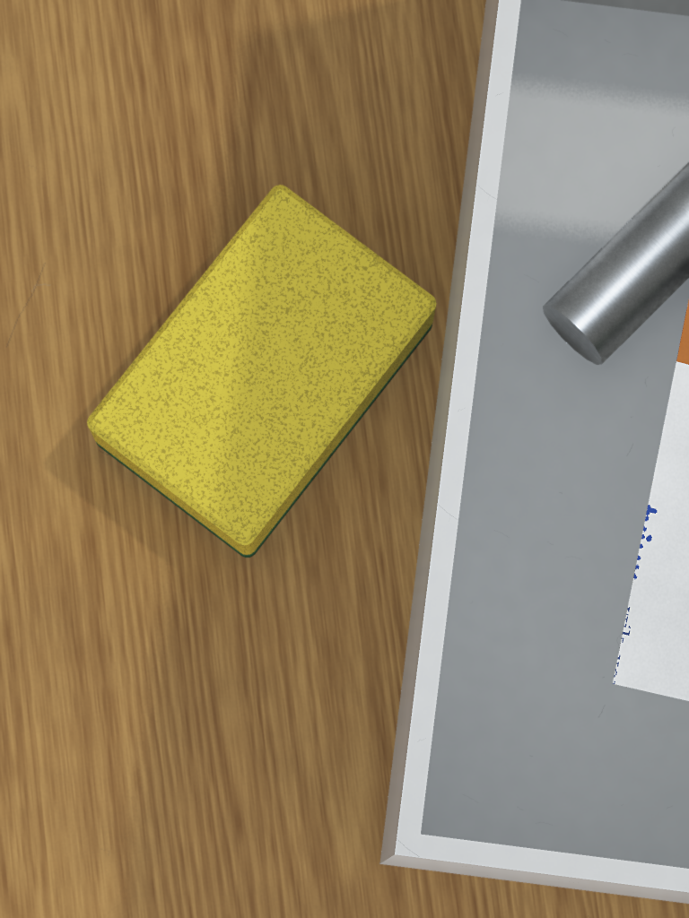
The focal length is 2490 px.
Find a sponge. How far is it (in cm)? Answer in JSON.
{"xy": [263, 370], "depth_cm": 78.9}
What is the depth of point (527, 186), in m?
0.830
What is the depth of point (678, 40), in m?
0.840
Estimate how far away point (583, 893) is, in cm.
79.3
